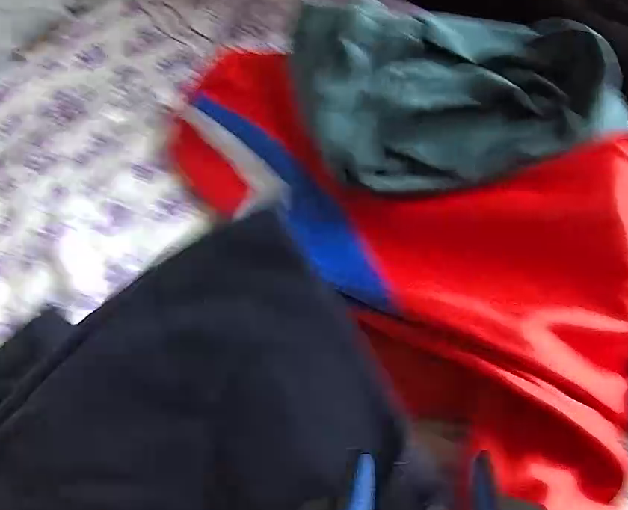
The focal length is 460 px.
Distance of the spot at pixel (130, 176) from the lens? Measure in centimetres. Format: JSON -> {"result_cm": 46.5}
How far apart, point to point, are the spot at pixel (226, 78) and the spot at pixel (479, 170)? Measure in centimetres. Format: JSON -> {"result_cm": 29.5}
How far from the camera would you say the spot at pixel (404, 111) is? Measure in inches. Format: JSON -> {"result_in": 11.9}
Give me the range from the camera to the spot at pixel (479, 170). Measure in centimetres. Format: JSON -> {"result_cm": 25.1}
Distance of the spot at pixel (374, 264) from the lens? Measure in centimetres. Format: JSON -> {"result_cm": 25.7}
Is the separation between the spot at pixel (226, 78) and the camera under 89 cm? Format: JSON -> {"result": true}
